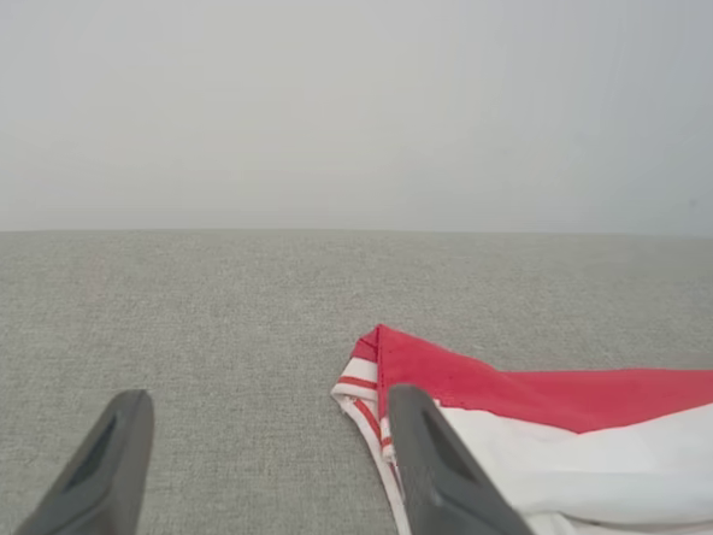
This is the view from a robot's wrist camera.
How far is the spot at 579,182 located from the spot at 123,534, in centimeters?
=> They're about 68.7 centimeters apart.
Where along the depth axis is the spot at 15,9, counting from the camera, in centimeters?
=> Maybe 53.5 centimeters.
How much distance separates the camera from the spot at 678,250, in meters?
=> 0.443 meters from the camera.
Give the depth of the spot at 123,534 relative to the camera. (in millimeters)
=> 76 millimeters from the camera.
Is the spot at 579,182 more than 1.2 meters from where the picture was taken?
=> No.
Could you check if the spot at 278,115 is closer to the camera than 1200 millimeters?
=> Yes.
